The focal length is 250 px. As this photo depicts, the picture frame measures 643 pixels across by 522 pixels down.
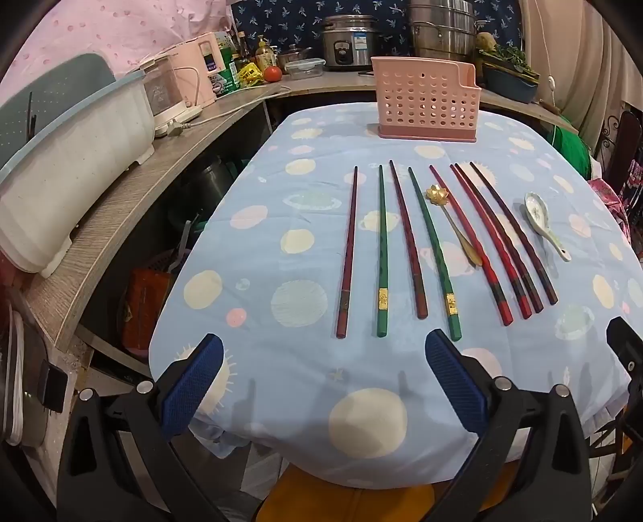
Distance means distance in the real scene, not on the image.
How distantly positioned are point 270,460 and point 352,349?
76.1cm

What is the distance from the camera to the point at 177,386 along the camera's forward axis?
6.8 centimetres

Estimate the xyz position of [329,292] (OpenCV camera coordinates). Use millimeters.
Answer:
(6, 27, 208)

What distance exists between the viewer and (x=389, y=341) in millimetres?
173

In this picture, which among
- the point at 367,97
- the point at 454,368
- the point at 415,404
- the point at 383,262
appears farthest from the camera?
the point at 367,97

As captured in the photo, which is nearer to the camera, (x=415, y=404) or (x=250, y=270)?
(x=415, y=404)

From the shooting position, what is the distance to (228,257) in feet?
0.83

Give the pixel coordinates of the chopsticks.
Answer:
(411, 246)

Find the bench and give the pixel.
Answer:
(348, 503)

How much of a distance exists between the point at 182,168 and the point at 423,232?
13.67 inches

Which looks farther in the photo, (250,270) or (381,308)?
(250,270)

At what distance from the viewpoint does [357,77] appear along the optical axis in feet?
2.17

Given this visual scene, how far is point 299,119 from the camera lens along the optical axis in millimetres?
518

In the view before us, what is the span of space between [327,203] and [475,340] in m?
0.21

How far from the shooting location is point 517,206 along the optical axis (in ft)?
0.78

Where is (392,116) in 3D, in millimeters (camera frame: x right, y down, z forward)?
(118, -242, 354)

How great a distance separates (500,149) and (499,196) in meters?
0.17

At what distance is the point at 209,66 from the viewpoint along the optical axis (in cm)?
53.5

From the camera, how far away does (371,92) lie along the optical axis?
585 mm
